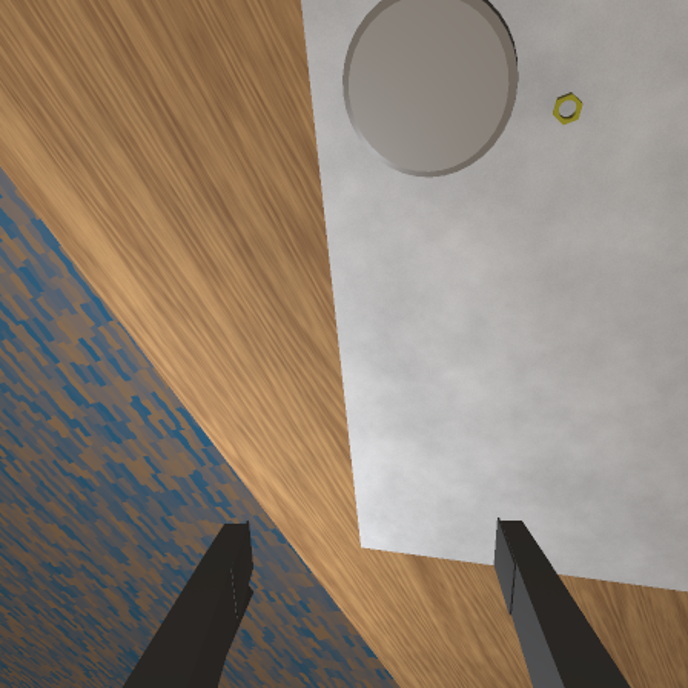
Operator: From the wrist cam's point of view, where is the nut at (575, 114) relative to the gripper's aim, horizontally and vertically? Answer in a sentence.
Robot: In the wrist camera view, aligning the jaws with the nut at (575, 114) takes a move of 10.4 centimeters right and 13.2 centimeters up.
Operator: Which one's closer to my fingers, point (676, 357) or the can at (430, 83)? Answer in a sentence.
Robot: Between the can at (430, 83) and point (676, 357), the end-of-arm tool is nearest to the can at (430, 83).
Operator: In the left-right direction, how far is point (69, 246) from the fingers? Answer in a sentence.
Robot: The off-center distance of point (69, 246) from the gripper centerline is 21.8 centimeters left.
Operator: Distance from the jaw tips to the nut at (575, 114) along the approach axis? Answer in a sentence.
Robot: The along-axis distance from the fingertips to the nut at (575, 114) works out to 17.2 centimeters.
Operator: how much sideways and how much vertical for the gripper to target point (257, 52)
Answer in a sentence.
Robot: For the TCP to aim directly at point (257, 52), the required in-plane correction is 6.2 centimeters left and 16.6 centimeters up.
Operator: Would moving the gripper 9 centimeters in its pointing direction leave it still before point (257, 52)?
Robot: Yes.
